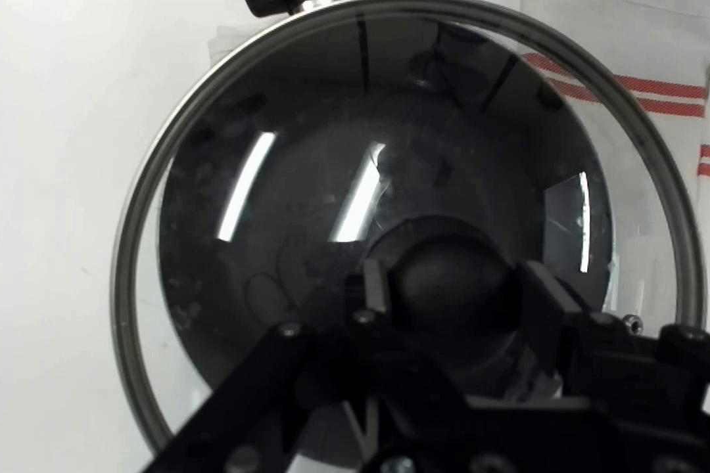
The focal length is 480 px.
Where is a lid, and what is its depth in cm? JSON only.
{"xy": [376, 138], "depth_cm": 22.1}
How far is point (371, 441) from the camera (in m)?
0.110
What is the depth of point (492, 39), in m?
0.218
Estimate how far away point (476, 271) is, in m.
0.159
